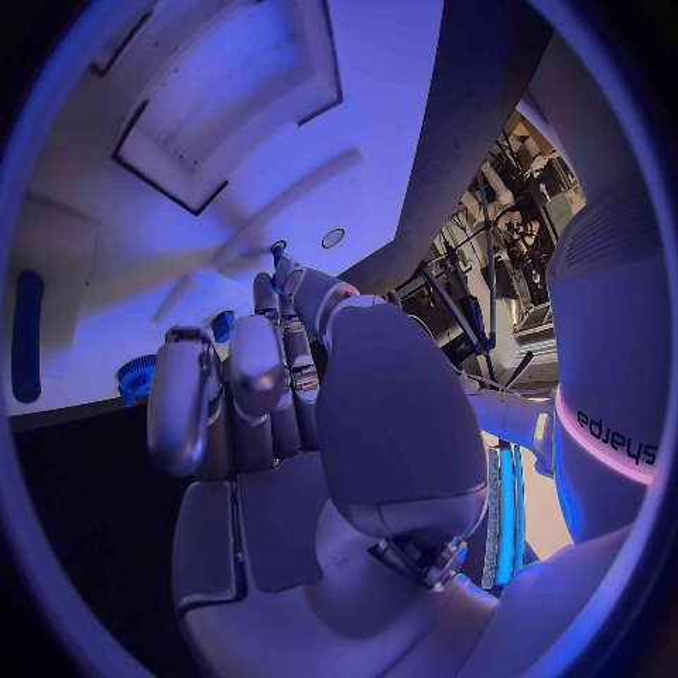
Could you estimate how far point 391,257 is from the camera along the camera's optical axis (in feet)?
1.080

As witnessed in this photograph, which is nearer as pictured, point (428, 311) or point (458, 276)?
point (458, 276)

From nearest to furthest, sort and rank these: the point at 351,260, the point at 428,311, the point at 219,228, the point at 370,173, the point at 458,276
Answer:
the point at 219,228 → the point at 370,173 → the point at 351,260 → the point at 458,276 → the point at 428,311

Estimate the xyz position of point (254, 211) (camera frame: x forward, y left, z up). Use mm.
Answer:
(97, 46, 60)

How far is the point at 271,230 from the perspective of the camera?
112mm

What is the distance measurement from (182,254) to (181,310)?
0.162ft

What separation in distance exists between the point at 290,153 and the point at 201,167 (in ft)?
0.156

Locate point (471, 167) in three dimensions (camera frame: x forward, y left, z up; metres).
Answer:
(0.160, -0.169, 0.168)

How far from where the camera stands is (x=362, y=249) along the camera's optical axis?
0.222 m

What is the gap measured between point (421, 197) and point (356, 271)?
137 millimetres

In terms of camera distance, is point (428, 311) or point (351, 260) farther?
point (428, 311)

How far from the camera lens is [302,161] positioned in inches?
3.34

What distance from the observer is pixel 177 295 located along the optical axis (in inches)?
4.28

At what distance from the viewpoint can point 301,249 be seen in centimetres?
14.8

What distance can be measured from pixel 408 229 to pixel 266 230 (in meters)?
0.223

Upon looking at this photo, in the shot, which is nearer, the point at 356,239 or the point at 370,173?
the point at 370,173

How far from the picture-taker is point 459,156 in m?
0.136

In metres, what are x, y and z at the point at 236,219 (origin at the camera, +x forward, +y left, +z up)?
(0.095, 0.057, 0.056)

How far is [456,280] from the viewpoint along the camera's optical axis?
2.232 feet

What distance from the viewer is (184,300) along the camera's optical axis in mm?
116

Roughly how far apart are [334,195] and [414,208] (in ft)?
0.468

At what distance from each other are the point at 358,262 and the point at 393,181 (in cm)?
12.1

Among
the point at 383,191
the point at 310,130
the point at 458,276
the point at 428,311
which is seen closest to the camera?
the point at 310,130
